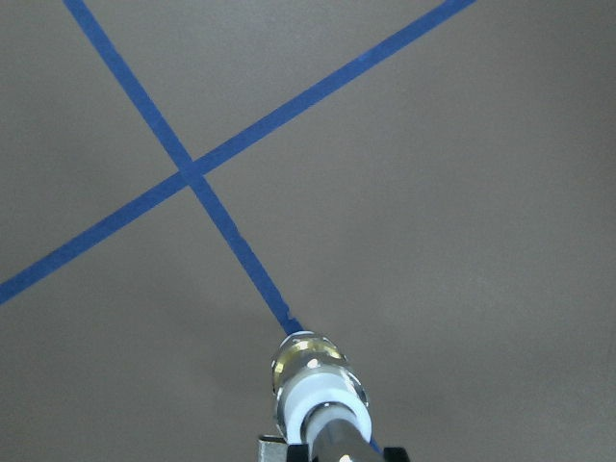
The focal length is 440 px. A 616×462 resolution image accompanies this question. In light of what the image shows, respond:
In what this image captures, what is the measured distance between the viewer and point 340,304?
26.9cm

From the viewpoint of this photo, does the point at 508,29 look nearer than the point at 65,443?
No

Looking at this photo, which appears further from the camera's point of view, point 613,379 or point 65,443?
point 613,379

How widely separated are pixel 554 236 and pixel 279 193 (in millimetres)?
174

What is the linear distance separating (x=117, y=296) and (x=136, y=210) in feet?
0.17

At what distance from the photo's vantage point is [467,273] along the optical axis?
274 mm

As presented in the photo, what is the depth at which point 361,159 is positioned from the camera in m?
0.27

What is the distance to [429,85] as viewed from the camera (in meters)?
0.28

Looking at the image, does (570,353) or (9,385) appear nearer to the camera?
(9,385)

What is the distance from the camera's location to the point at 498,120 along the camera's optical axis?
0.911ft

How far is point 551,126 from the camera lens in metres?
0.28

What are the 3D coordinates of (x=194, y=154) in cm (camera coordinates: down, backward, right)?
(-4.5, -26.6, -6.8)

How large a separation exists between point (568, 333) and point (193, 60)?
28.6 cm

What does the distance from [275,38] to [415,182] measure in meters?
0.12

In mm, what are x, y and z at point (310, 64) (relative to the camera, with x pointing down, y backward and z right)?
(-101, -271, 1)

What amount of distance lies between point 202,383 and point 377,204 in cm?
15.0

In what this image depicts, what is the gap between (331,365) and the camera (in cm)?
21.4

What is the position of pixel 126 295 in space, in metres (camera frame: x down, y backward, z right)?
(0.039, -0.261, -0.107)

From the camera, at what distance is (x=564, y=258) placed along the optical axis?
0.28m

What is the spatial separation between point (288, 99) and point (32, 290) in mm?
188

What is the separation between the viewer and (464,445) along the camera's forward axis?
272 millimetres
